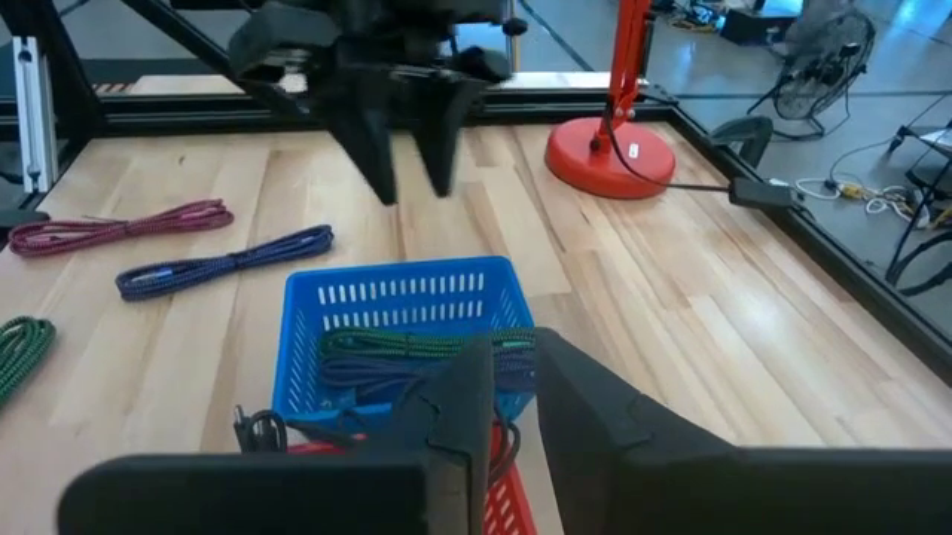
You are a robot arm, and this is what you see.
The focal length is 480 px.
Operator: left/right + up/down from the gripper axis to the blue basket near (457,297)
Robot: Aligning the claw with the blue basket near (457,297) in the gripper's frame takes 2.2 cm to the left and 8.9 cm down.
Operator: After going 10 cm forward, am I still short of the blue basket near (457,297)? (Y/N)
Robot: Y.
